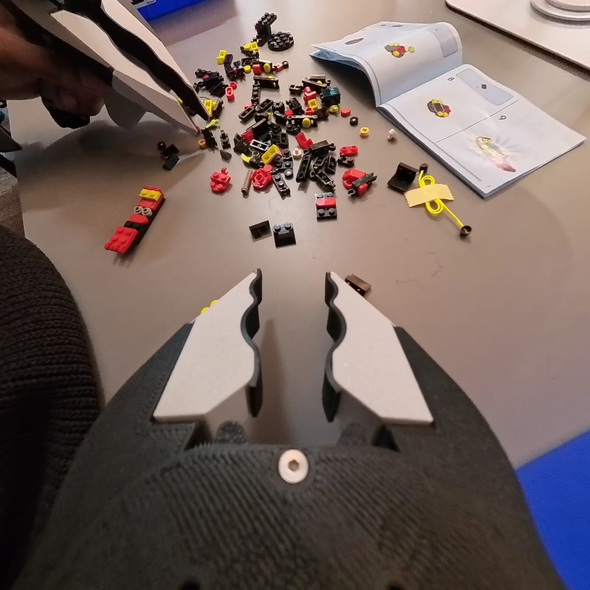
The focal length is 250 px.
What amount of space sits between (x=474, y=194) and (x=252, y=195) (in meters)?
0.178

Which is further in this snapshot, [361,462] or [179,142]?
[179,142]

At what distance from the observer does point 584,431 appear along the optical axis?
0.424ft

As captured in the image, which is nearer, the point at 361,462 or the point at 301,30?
the point at 361,462

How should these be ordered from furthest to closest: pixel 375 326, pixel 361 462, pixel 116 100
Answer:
pixel 116 100 > pixel 375 326 > pixel 361 462

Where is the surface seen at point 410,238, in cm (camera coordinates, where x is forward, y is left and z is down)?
(18.3, -8.6, -4.2)

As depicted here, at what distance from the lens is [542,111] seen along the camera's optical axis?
0.218 m

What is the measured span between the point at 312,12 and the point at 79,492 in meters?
0.495

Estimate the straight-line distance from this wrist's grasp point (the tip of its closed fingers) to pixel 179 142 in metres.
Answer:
0.206

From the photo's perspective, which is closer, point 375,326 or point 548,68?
point 375,326

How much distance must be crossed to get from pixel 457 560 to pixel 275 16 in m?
0.466

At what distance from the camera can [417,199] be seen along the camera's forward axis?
0.634ft

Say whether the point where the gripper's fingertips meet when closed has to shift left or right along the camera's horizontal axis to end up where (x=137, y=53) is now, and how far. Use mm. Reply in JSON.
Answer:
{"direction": "left", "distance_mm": 135}

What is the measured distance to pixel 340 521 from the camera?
43 millimetres

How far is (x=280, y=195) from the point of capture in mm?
211

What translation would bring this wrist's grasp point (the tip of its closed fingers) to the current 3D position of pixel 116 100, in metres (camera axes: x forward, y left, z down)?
(0.060, 0.153, -0.152)

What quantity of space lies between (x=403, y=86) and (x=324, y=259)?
202 millimetres

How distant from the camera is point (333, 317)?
10.7 centimetres

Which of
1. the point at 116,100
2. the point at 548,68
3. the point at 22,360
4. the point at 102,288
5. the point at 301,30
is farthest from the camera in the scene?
the point at 301,30

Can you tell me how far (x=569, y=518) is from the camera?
0.377 ft

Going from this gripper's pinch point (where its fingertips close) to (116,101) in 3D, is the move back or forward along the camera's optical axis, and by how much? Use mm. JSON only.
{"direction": "forward", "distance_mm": 60}

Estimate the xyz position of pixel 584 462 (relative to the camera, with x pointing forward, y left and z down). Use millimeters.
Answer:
(122, -143, 82)

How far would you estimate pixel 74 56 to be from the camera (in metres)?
0.174

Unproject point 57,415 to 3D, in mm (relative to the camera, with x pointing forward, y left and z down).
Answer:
(137, 131, 67)

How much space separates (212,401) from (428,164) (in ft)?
0.786

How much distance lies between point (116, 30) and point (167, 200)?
13.2 centimetres

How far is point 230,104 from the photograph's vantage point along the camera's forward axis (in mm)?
265
